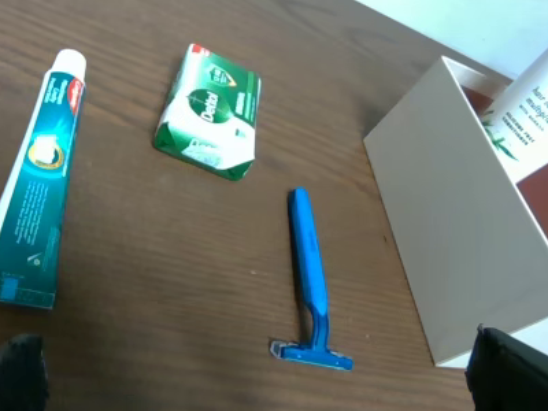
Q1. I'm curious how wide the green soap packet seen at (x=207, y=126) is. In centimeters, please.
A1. approx. 5.5 cm

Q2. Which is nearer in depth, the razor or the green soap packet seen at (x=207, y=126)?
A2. the razor

